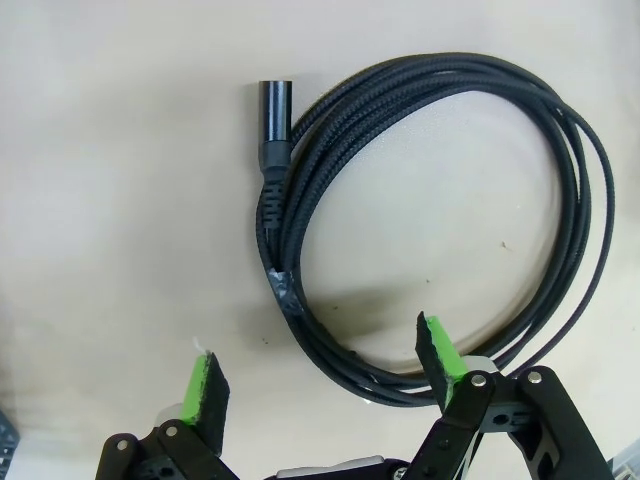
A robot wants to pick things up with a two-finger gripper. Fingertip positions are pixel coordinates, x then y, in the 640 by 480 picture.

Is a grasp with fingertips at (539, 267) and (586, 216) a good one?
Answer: No

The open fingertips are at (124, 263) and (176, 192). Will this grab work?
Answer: No

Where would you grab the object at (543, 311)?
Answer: [[316, 381], [371, 329]]

